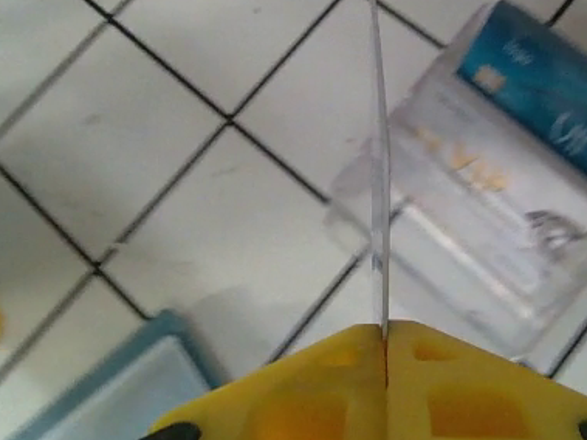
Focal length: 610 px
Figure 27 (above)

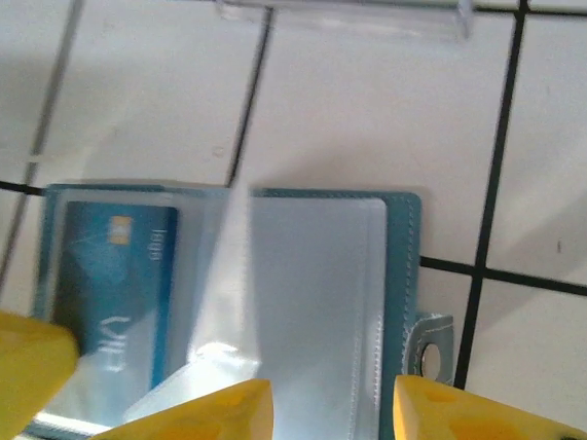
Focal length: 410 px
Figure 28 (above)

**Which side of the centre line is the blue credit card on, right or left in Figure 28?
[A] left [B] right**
[A]

